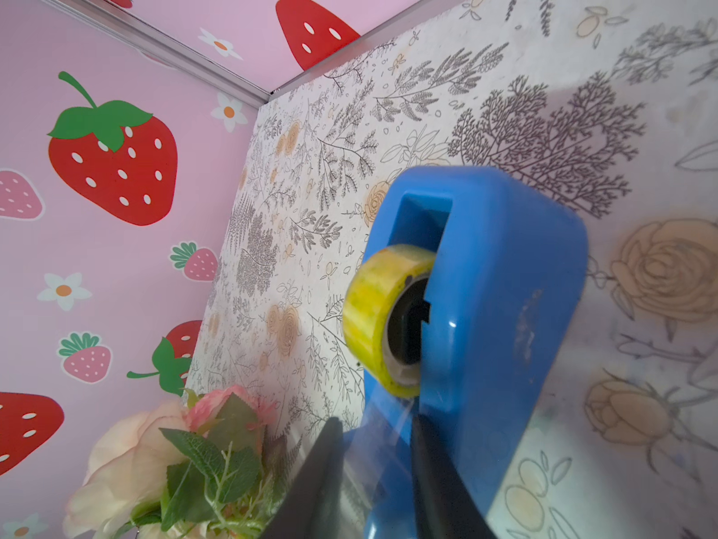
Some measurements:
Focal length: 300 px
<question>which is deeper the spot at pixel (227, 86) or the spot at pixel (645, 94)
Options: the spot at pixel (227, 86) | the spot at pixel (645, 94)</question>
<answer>the spot at pixel (227, 86)</answer>
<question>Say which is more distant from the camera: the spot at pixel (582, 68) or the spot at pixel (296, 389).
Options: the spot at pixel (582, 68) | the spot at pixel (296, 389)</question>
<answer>the spot at pixel (296, 389)</answer>
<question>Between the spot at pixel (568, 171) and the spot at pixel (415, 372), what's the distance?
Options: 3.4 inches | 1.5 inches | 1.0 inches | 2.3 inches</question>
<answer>3.4 inches</answer>
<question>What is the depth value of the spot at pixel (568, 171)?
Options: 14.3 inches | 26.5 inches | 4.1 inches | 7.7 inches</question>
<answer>4.1 inches</answer>
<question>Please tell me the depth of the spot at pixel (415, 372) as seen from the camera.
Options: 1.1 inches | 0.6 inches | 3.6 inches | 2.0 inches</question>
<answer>3.6 inches</answer>
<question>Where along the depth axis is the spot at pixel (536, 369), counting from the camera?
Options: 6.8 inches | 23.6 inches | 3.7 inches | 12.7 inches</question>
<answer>3.7 inches</answer>
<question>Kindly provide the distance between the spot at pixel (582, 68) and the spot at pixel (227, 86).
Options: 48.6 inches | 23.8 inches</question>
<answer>23.8 inches</answer>
